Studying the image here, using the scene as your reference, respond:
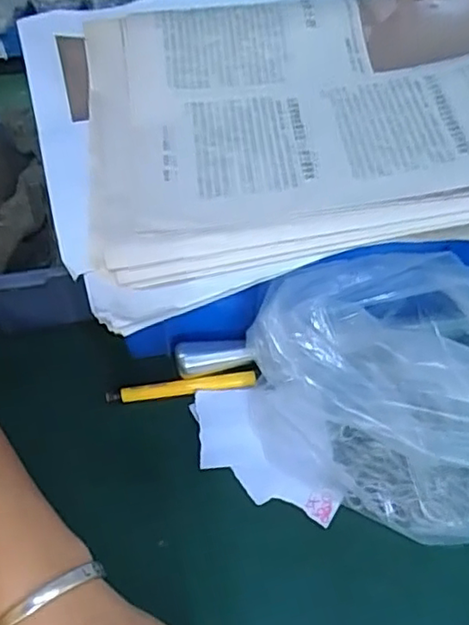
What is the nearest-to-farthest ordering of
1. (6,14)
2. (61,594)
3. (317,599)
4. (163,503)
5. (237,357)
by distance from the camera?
1. (61,594)
2. (317,599)
3. (163,503)
4. (237,357)
5. (6,14)

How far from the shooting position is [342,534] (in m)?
0.318

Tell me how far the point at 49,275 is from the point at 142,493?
0.443ft

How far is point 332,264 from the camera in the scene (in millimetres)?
337

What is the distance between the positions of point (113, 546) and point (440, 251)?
0.239 m

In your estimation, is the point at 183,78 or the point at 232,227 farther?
the point at 183,78

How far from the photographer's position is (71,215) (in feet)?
1.086

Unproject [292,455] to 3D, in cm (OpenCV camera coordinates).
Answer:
(3.3, 8.3, 34.1)

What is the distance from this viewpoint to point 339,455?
0.337m

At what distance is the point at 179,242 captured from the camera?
299 mm

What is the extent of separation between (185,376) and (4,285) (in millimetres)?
114

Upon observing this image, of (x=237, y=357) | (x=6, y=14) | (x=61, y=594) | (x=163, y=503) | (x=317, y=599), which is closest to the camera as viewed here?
(x=61, y=594)

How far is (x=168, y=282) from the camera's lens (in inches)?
11.74

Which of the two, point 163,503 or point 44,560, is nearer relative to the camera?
point 44,560

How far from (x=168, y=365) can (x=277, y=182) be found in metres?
0.127

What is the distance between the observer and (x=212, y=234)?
29.9 cm

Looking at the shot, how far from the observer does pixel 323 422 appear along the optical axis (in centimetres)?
33.8

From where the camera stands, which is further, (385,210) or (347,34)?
(347,34)

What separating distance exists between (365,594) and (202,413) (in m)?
0.139

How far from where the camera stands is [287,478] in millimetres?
335

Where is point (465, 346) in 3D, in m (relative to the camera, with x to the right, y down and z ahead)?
(0.127, 0.021, 0.338)

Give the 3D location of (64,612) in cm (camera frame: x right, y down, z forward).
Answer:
(-6.7, 11.8, 22.0)

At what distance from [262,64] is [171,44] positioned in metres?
0.055
